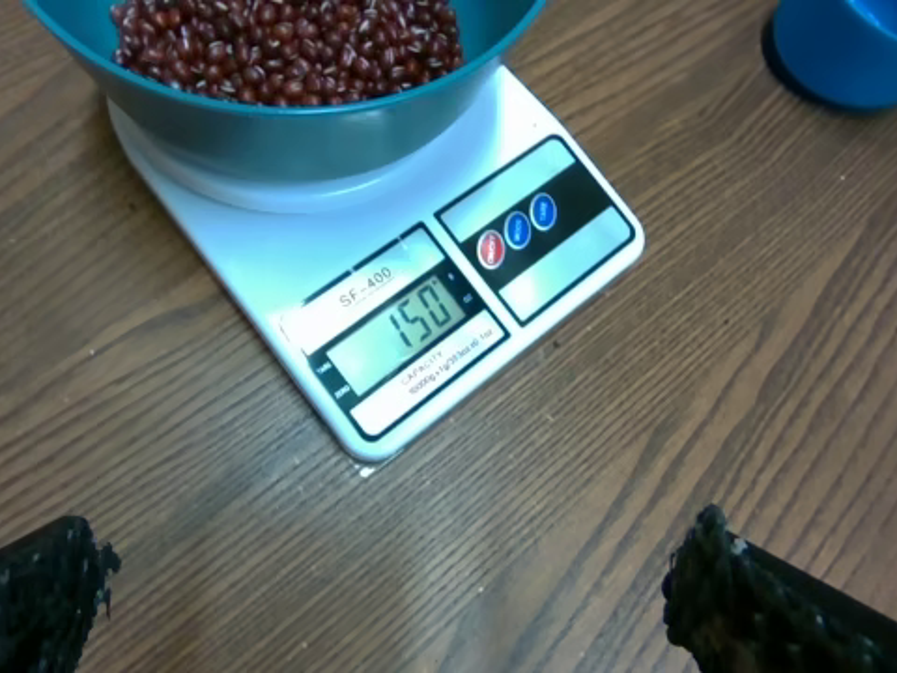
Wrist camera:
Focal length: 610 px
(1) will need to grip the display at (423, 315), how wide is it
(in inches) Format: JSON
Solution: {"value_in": 0.8}
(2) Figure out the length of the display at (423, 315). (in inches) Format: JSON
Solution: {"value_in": 2.0}
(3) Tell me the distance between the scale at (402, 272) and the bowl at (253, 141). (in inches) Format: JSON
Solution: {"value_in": 3.2}
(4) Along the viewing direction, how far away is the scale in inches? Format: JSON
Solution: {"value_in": 9.0}
